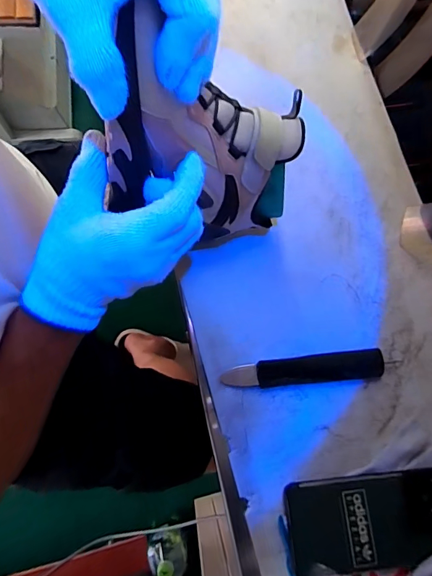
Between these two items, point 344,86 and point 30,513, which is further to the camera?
point 30,513

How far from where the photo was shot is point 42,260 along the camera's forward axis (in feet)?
1.05

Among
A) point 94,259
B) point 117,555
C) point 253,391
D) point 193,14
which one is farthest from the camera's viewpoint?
point 117,555

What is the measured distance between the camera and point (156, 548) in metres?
0.89

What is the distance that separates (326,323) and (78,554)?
2.813 ft

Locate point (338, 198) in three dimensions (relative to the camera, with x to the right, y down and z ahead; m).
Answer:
(0.143, -0.104, 0.466)

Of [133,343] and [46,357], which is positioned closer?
[46,357]

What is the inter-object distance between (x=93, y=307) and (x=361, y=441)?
294mm

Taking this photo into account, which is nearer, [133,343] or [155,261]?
[155,261]

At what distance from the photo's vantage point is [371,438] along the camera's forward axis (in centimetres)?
41.7

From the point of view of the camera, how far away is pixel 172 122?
29.9 centimetres

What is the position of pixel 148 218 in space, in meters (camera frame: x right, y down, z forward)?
(-0.048, -0.050, 0.291)

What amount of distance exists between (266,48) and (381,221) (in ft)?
0.86

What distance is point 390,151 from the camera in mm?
485

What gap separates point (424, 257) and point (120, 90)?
37.2cm

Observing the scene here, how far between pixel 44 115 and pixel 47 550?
1.03 m

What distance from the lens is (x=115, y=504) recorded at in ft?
3.37

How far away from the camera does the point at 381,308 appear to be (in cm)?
44.7

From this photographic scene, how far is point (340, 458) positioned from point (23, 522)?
924 millimetres

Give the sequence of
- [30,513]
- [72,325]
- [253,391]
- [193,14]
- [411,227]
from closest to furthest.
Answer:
1. [193,14]
2. [72,325]
3. [253,391]
4. [411,227]
5. [30,513]

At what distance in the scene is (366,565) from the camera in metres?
0.38

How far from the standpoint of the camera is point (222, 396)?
412 millimetres

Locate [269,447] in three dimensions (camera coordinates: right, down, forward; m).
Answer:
(0.054, 0.157, 0.413)
